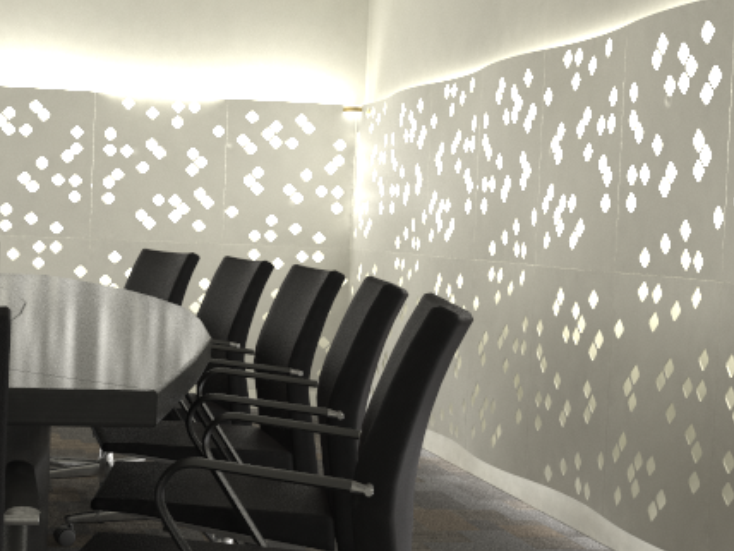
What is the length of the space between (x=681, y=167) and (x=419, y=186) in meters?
2.26

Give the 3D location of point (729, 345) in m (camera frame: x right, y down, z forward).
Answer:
(0.80, 0.16, 3.46)

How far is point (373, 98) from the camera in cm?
696

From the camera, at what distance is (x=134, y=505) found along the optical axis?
2.47m

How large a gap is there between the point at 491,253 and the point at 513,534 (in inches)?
44.1

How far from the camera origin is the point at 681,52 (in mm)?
3913

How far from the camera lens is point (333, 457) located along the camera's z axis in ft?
8.16

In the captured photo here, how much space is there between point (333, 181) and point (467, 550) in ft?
10.2

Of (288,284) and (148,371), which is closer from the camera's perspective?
(148,371)

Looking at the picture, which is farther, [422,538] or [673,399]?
[422,538]

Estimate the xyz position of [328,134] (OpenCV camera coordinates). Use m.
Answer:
(-0.18, -0.64, 6.92)

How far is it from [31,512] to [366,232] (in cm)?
553

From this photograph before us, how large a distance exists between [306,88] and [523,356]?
267 cm

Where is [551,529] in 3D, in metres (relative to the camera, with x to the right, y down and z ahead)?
(0.53, 0.73, 4.45)

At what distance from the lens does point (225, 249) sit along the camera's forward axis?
6.84m

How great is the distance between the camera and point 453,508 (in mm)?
4696

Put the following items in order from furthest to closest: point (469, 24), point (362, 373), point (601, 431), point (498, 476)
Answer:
point (469, 24) → point (498, 476) → point (601, 431) → point (362, 373)

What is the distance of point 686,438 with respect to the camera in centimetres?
365

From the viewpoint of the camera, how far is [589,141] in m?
4.30

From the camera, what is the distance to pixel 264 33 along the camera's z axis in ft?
22.9

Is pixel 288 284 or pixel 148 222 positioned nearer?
pixel 288 284

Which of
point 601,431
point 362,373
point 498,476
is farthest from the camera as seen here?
point 498,476

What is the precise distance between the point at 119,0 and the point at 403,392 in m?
5.35
